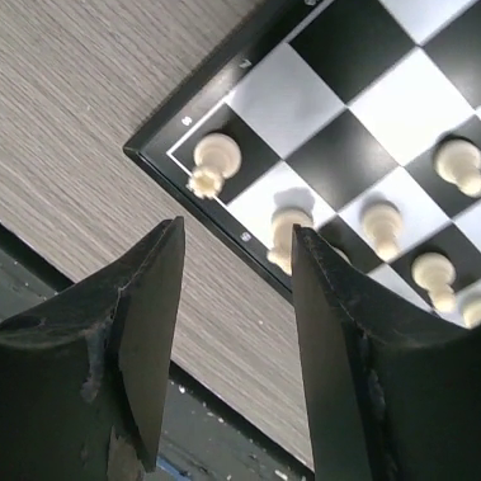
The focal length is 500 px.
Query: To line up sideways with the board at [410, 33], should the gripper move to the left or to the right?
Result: right
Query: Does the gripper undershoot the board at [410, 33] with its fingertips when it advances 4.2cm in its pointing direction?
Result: yes
